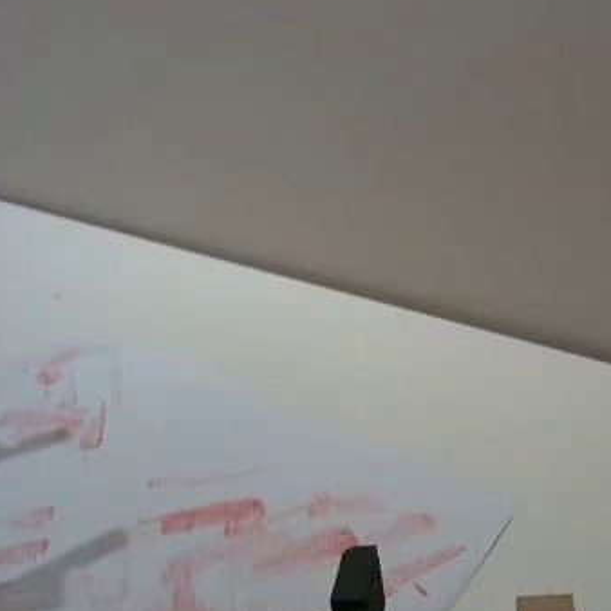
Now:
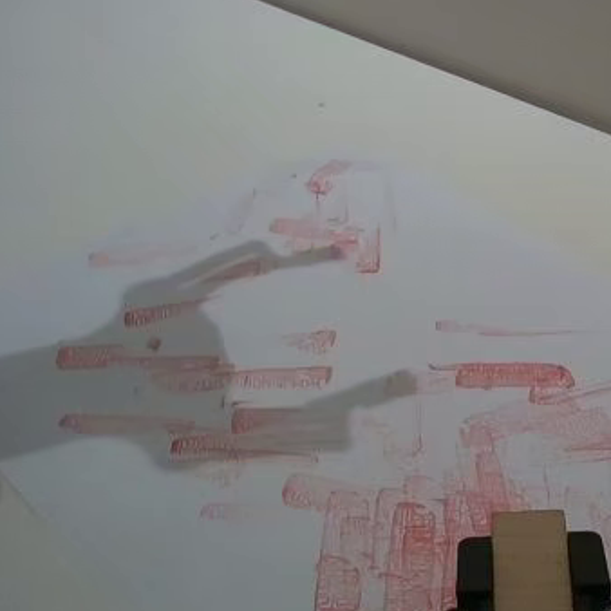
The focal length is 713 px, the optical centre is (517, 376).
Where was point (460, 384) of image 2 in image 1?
[164, 531]
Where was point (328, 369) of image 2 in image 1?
[44, 542]
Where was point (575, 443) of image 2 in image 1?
[259, 563]
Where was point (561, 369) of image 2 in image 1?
[255, 502]
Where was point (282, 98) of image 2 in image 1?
[19, 297]
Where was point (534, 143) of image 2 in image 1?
[253, 305]
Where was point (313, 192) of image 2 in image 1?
[42, 382]
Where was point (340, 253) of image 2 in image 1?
[66, 435]
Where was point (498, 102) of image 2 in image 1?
[225, 271]
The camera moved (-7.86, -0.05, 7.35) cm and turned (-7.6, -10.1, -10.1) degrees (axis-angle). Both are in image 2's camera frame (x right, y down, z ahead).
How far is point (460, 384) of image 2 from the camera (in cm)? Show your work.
Same point in image 1: (164, 531)
Lens distortion: small
Without the rotation = (164, 531) rotated by (7.6, 10.1, 10.1) degrees = (301, 379)
Shift in x = 301 - 460 = -159 px
Pixels from centre = 301 - 517 = -216 px
Depth = (focal length * move right - pixels from centre * move ahead) / shift = (713 * (-7.86) - (-216) * 7.35) / (-159) = (-5604.18 - (-1587.6)) / (-159) = -4016.58 / (-159) = 25.3 cm
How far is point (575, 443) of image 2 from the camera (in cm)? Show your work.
Same point in image 1: (259, 563)
Lens distortion: small
Without the rotation = (259, 563) rotated by (7.6, 10.1, 10.1) degrees = (379, 425)
Shift in x = 379 - 575 = -196 px
Pixels from centre = 379 - 517 = -138 px
Depth = (focal length * move right - pixels from centre * move ahead) / shift = (713 * (-7.86) - (-138) * 7.35) / (-196) = (-5604.18 - (-1014.3)) / (-196) = -4589.88 / (-196) = 23.4 cm
